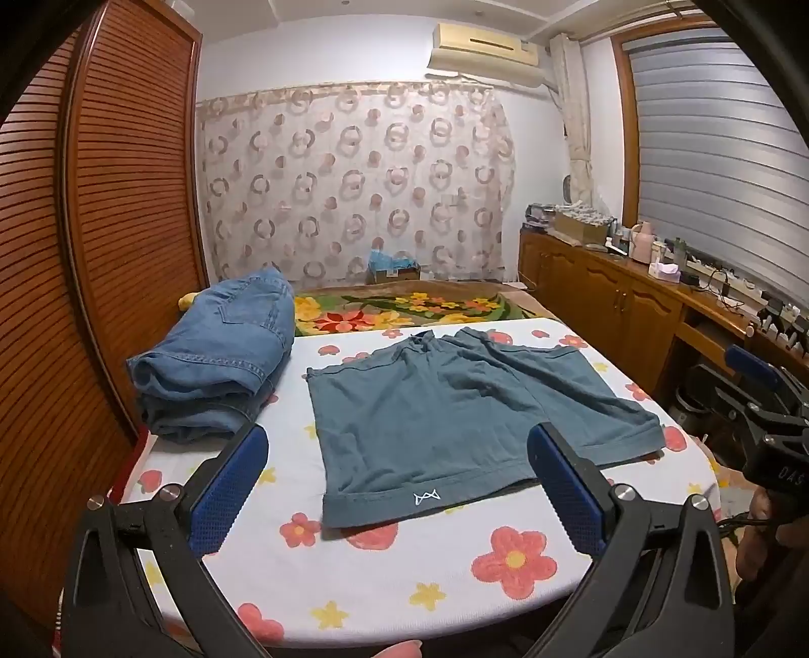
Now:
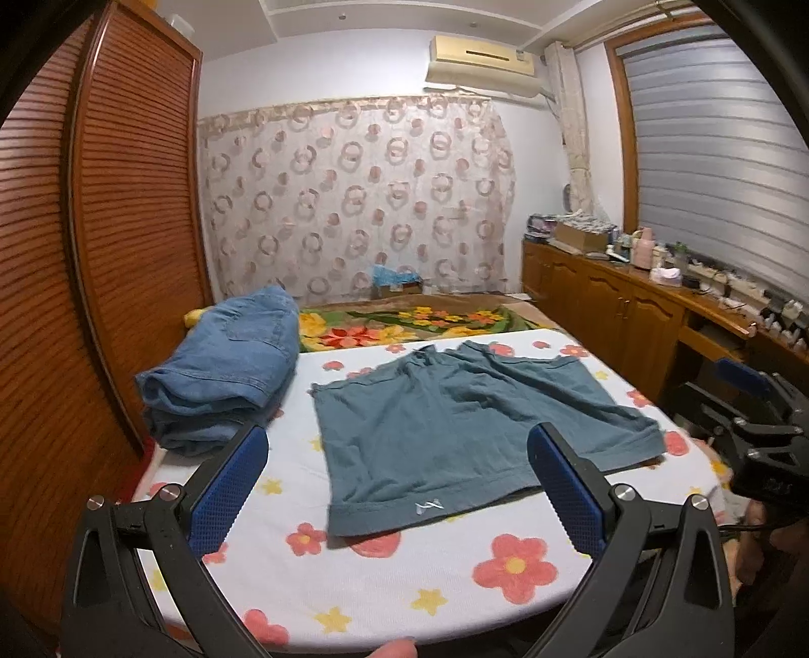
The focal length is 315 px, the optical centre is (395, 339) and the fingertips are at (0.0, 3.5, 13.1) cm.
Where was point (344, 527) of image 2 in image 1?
[340, 518]
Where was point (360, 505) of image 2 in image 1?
[356, 495]
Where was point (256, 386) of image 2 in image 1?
[250, 371]
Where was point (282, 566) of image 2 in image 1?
[276, 558]
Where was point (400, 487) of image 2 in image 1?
[397, 476]
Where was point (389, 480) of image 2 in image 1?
[386, 470]
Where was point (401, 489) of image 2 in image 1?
[398, 479]
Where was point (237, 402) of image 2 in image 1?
[230, 386]
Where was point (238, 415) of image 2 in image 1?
[231, 400]
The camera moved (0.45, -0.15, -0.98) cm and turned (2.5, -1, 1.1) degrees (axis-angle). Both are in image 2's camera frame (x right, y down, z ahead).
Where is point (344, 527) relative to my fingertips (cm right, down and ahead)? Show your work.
Match in image 1: (340, 518)
Lens distortion: too large to triangulate
Depth by eye ≈ 22.5 cm
Right of the camera ≈ -4.2 cm
Down from the camera ≈ 15.6 cm
From the fingertips = (right, down, depth) - fingertips = (-4.2, 15.6, 22.5) - (0.0, 3.5, 13.1) = (-4.2, 12.1, 9.4) cm
Between the fingers? no
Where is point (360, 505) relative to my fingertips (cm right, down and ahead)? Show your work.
Match in image 1: (356, 495)
Lens distortion: too large to triangulate
Depth by eye ≈ 24.6 cm
Right of the camera ≈ -3.1 cm
Down from the camera ≈ 14.4 cm
From the fingertips = (right, down, depth) - fingertips = (-3.1, 14.4, 24.6) - (0.0, 3.5, 13.1) = (-3.1, 10.9, 11.5) cm
Between the fingers? no
